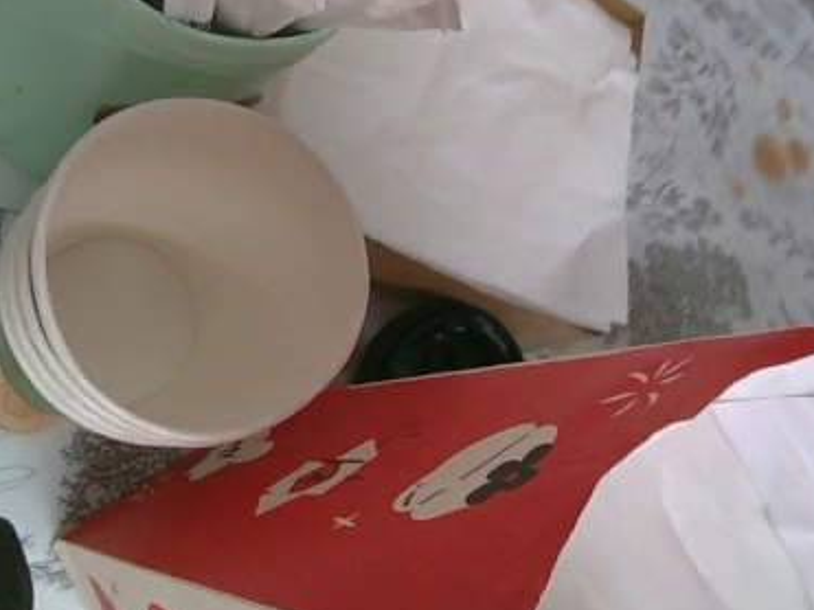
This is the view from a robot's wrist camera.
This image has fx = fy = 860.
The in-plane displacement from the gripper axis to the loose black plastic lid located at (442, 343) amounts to 0.005 m right and 0.145 m down.
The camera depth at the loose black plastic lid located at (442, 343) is 0.398 m.
